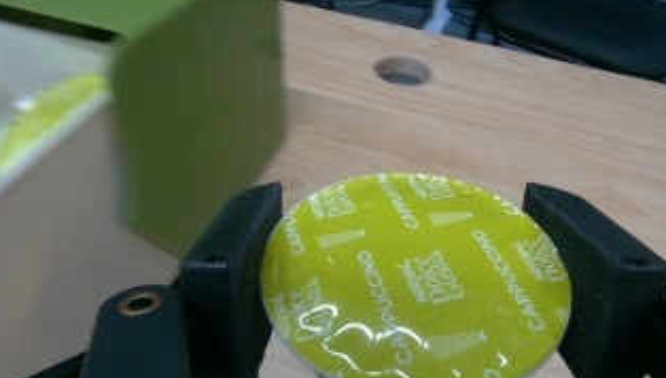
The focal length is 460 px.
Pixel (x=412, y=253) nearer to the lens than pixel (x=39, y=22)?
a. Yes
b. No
a. Yes
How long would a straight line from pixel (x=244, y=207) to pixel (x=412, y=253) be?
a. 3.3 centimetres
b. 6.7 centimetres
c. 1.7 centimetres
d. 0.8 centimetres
a. 3.3 centimetres
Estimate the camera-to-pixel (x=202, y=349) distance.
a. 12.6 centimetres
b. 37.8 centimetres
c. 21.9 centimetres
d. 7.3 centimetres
d. 7.3 centimetres
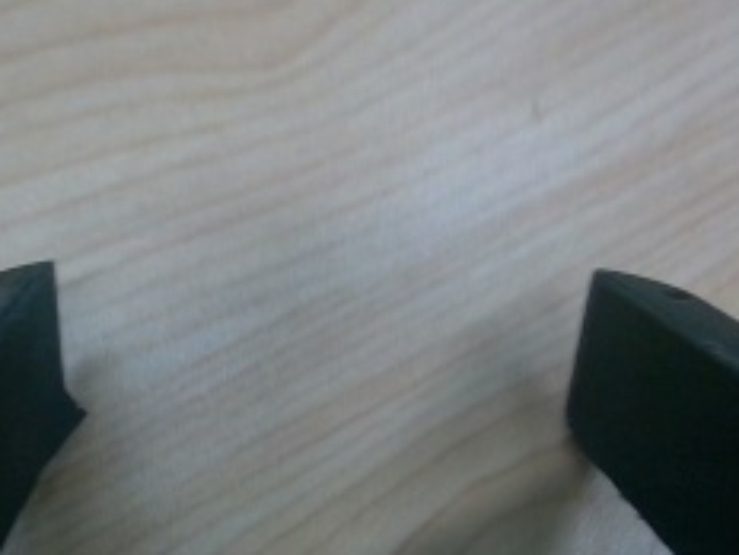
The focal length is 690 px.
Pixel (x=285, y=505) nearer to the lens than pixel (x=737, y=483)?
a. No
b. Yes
a. No
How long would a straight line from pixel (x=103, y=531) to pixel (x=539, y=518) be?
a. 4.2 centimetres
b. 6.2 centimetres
b. 6.2 centimetres
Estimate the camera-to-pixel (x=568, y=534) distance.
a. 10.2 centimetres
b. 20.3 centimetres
a. 10.2 centimetres
